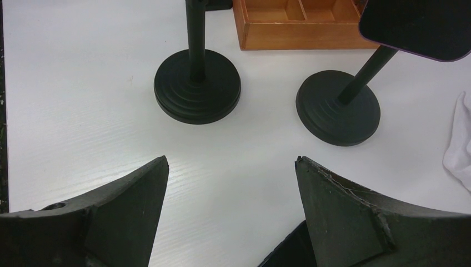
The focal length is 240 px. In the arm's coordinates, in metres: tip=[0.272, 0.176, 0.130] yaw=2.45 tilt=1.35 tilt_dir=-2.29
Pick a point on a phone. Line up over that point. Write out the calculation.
Phone: at (289, 253)
Where the gripper would land: (218, 200)
Gap right in the image ≈ 0.071 m
Gap up in the image ≈ -0.051 m
Image right, in the arm's axes = (cos(yaw), sin(yaw)) = (cos(2.45), sin(2.45)) = (-0.770, 0.638)
Image up, in the arm's axes = (-sin(yaw), cos(yaw)) = (-0.638, -0.770)
Move = gap right × image right + gap up × image up = 0.071 × (-0.770, 0.638) + (-0.051) × (-0.638, -0.770) = (-0.022, 0.085) m
Target = tip + move = (0.272, 0.176) + (-0.022, 0.085) = (0.250, 0.261) m
Distance to move = √((-0.022)² + 0.085²) = 0.088 m
Lined up before the move (within 0.02 m)? 0.088 ≥ 0.02, so no
